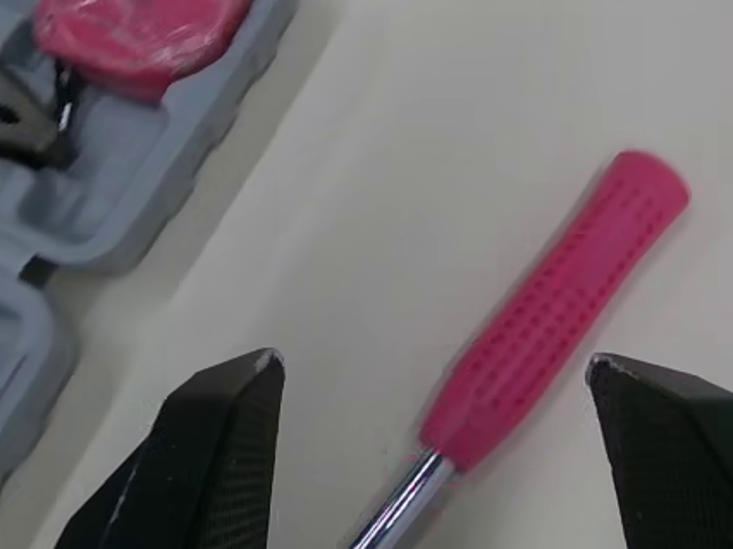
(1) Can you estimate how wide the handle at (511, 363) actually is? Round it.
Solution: 0.02 m
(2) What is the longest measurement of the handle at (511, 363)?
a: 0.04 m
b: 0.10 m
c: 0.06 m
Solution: b
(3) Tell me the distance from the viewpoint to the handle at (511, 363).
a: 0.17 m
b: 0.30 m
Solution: a
